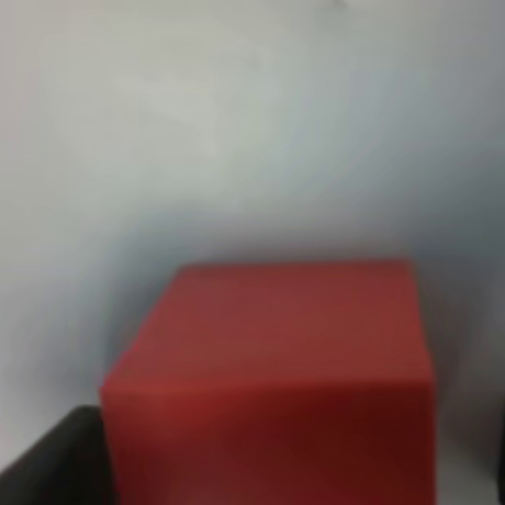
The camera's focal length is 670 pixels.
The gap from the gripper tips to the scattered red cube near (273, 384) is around 4.6 cm.
